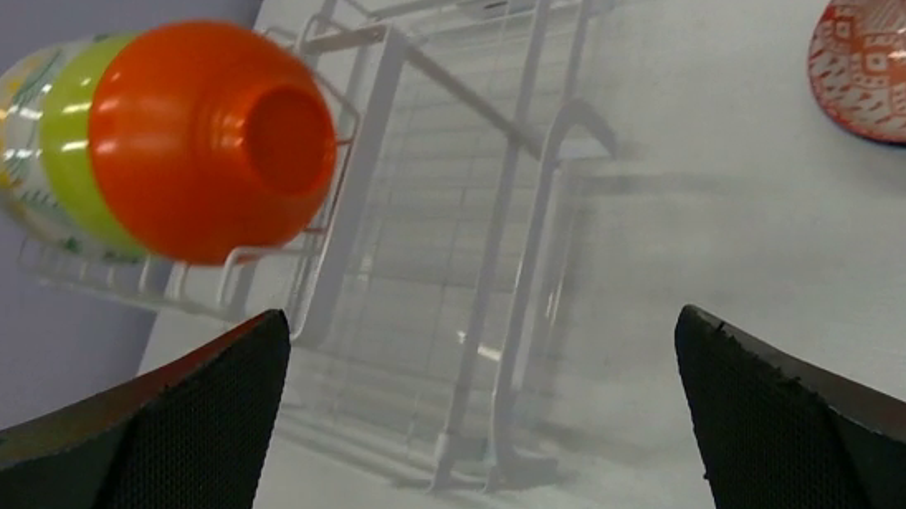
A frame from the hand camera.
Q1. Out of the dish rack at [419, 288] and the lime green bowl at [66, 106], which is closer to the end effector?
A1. the lime green bowl

